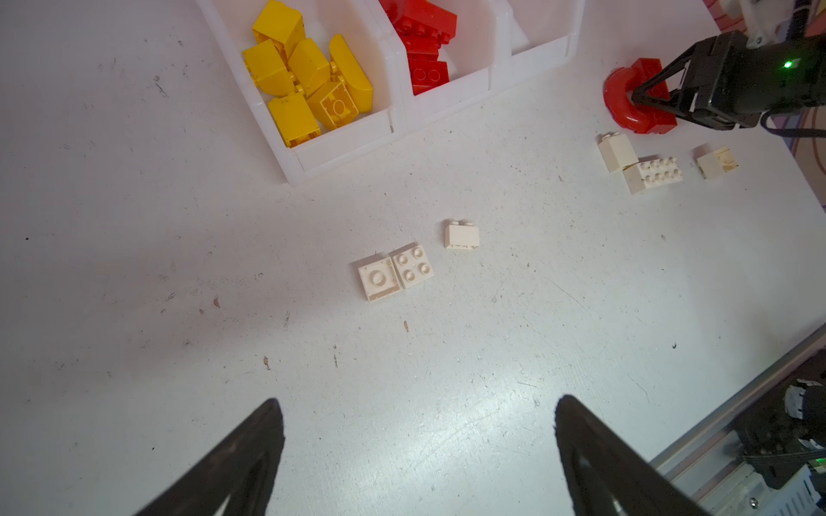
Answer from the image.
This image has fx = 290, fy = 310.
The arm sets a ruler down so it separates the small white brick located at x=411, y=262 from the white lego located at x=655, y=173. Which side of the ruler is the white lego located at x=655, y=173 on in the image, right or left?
Right

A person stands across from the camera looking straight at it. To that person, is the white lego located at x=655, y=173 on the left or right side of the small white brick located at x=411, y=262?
Left

